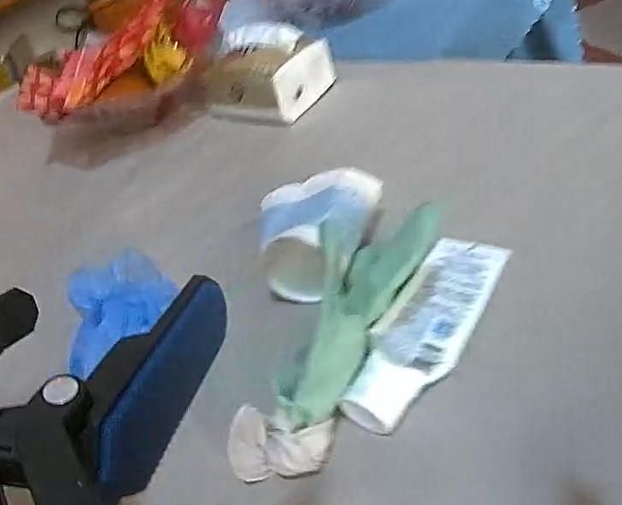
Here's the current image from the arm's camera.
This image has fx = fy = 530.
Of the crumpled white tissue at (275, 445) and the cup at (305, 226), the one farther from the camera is the cup.
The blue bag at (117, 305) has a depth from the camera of 313 mm.
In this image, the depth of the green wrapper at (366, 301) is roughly 264 mm.
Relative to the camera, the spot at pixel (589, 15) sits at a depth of 1579 mm.
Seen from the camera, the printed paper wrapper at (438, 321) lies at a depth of 273 mm.
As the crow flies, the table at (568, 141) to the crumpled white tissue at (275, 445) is 291 mm.
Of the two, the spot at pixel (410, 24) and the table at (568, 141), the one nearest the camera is the table at (568, 141).
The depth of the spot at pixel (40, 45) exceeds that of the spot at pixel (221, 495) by 1273 mm.
